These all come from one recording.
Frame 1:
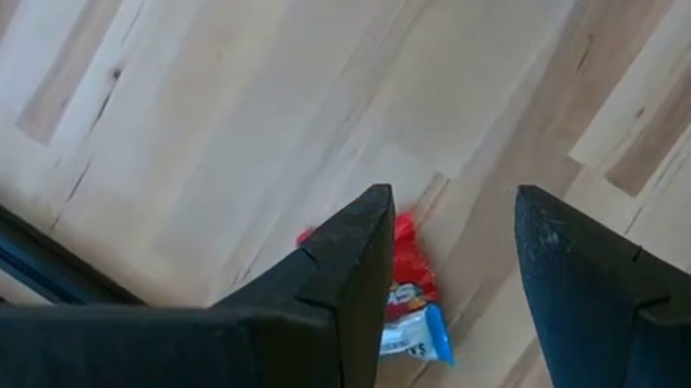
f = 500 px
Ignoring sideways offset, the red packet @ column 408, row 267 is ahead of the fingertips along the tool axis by 5 inches.
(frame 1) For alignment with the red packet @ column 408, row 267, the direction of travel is left.
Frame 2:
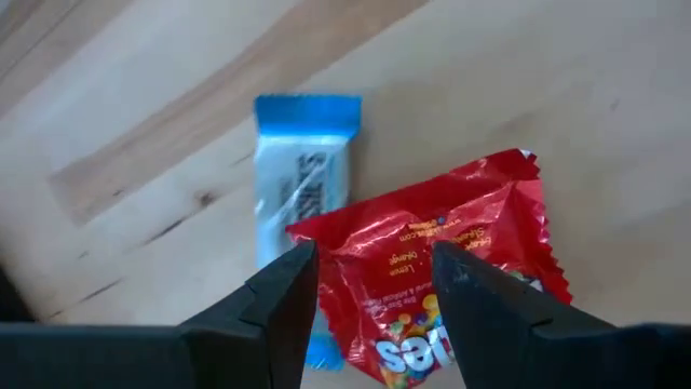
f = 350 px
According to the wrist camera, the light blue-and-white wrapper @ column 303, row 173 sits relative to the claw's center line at 1 inch up.
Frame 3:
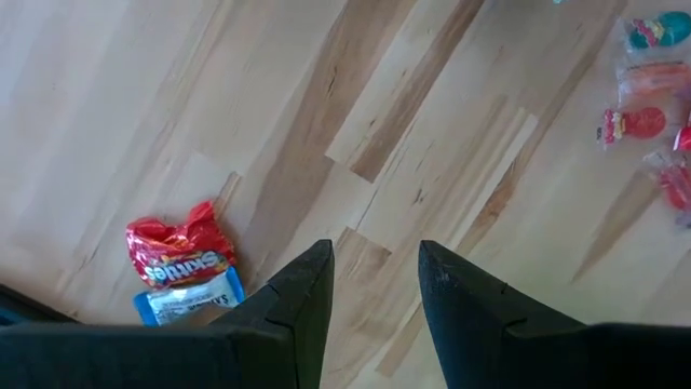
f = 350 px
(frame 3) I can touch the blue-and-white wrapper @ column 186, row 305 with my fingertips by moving 5 inches left, 4 inches down and 5 inches forward.
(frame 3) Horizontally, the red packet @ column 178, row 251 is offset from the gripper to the left.
